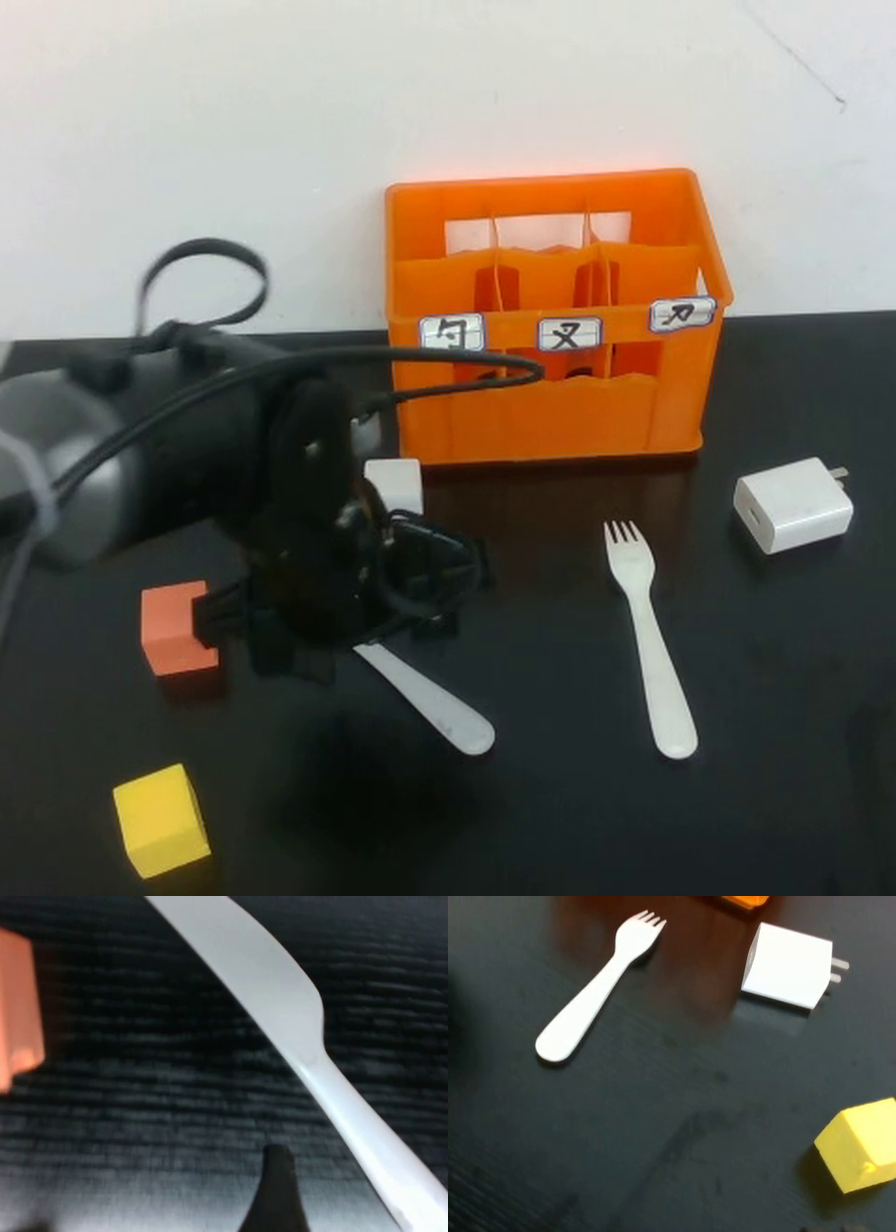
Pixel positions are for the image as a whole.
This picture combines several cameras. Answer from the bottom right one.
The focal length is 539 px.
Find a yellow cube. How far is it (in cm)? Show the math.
Location: (863, 1144)
Endpoints: (853, 1106), (876, 1184)
Apparent span = √((876 − 853)² + (1184 − 1106)²) = 81 px
Physical span ≈ 4.7 cm
Distance from the camera = focal length × physical span / apparent span = 539 × 4.7 / 81 = 31.3 cm
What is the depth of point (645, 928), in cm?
40.3
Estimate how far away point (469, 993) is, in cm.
35.1
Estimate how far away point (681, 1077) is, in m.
0.341
